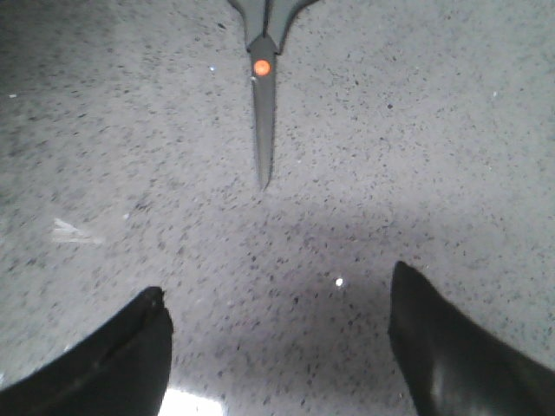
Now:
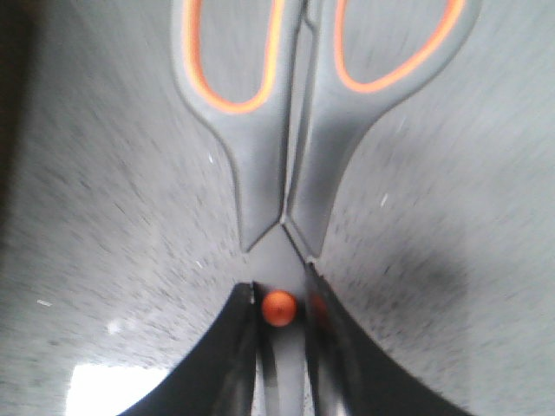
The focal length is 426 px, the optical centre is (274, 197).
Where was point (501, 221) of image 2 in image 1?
[452, 18]
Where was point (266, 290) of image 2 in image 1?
moved
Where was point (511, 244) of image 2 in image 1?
[462, 36]
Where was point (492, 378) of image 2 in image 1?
[454, 142]
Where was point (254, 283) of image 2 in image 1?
on the gripper
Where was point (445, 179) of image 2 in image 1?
out of view
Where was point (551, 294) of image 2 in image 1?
[501, 74]
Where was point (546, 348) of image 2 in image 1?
[502, 117]
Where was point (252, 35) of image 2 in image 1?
out of view
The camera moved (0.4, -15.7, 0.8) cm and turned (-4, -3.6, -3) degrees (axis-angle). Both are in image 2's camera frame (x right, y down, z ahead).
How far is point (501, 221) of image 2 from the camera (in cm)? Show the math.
Match in image 1: (452, 18)
Lens distortion: small
Without the rotation = (452, 18) rotated by (4, 3.6, 3) degrees = (501, -13)
Disparity in y = -13 − 221 = -234 px
Pixels from centre = -13 − 197 = -210 px
Depth = (focal length × move down − pixels from centre × move ahead) ÷ disparity = (426 × (-15.7) − (-210) × 0.8) ÷ (-234) = (-6688.2 − (-168)) ÷ (-234) = -6520.2 ÷ (-234) = 27.9 cm
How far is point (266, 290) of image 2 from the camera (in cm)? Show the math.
Match in image 1: it moved, so can't triangulate
Estimated depth ≈ 11.1 cm
